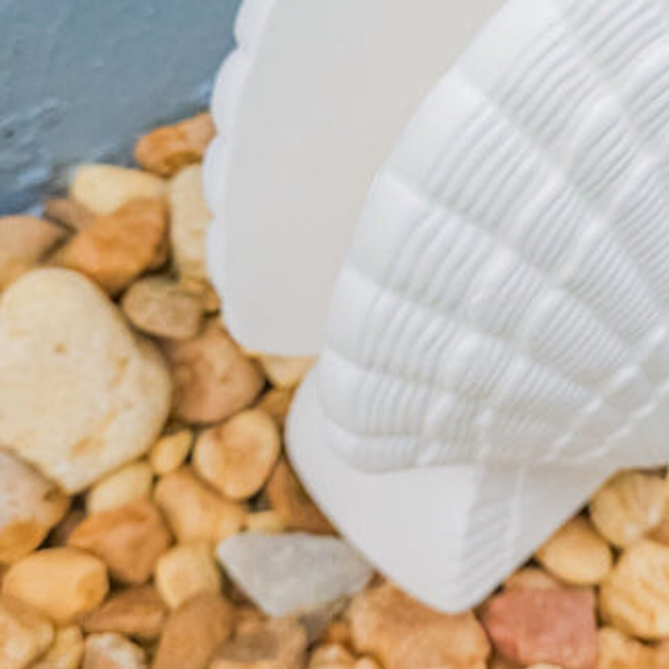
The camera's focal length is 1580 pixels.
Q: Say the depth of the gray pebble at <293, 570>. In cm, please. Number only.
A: 30.1
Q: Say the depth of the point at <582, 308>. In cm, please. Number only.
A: 24.0
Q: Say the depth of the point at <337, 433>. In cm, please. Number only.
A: 24.2
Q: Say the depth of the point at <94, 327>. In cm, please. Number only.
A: 30.9
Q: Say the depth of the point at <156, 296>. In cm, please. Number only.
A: 32.7
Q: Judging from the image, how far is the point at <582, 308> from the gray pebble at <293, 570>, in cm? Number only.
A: 9.8
